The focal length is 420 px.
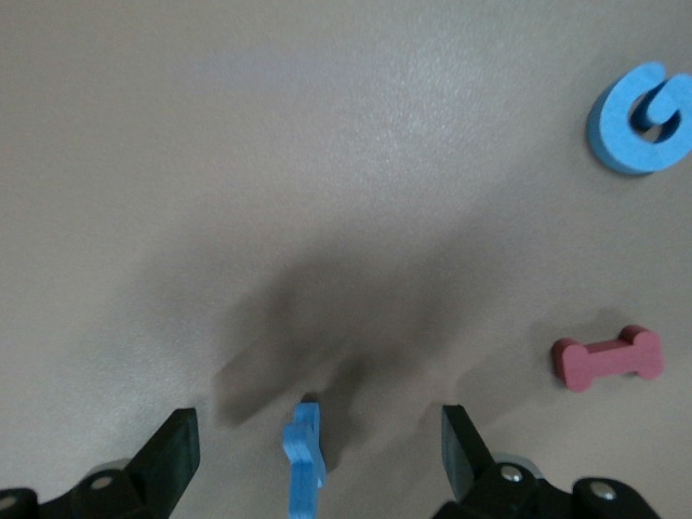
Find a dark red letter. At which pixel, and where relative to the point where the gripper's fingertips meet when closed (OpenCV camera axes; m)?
[608, 357], offset (0.098, -0.027, -0.025)

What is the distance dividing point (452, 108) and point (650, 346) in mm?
103

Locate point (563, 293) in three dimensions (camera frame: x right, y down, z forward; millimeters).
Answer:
(74, 11, 144)

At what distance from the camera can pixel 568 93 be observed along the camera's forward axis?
135 millimetres

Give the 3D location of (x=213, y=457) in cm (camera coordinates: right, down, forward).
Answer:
(-5.1, 7.5, 15.8)

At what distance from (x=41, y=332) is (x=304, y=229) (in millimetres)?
107

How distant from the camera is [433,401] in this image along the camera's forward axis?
0.151 m

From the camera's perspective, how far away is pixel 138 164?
145 mm

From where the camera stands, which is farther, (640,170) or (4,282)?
(4,282)

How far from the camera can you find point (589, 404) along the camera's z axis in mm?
148

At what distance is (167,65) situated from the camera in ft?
0.459

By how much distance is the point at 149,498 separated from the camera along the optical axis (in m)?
0.113

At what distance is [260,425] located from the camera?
0.509ft

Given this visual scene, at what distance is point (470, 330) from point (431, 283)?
0.022m

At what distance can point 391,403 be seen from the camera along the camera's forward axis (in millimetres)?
152

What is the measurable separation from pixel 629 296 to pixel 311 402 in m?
0.118
